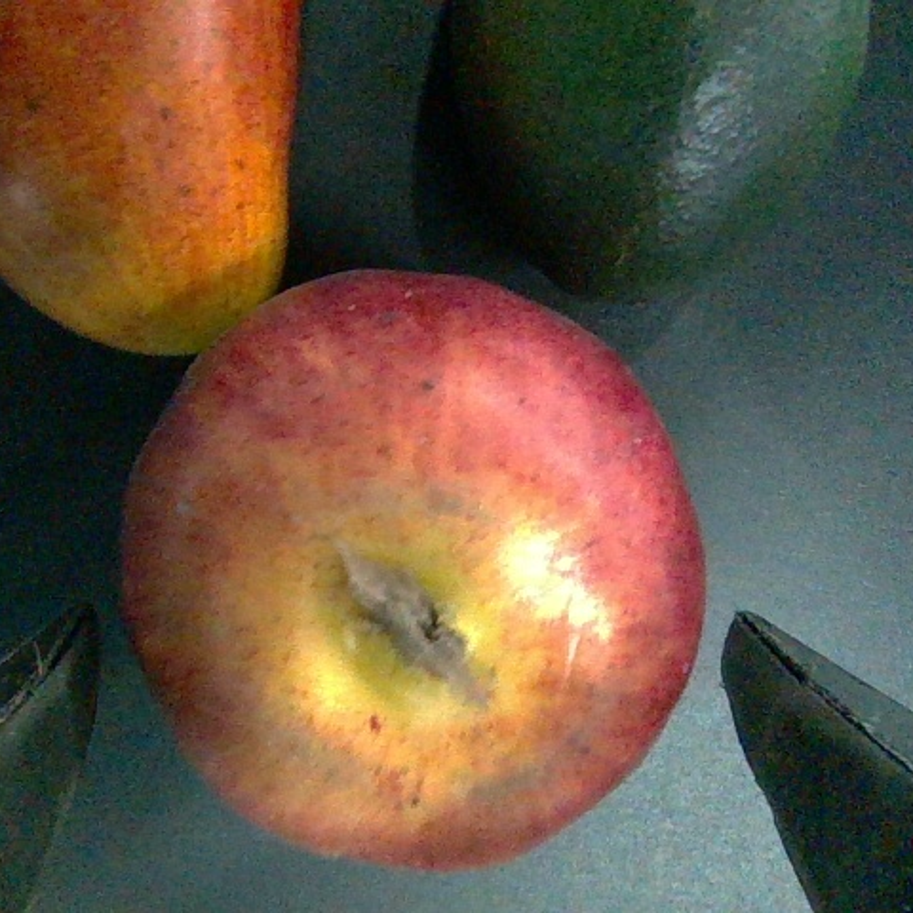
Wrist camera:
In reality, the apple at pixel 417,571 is 6.5 centimetres wide.
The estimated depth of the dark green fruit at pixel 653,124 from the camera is 9.9 centimetres.
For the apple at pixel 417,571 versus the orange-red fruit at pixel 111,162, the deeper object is the orange-red fruit.
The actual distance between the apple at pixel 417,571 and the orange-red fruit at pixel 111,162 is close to 6.7 centimetres.
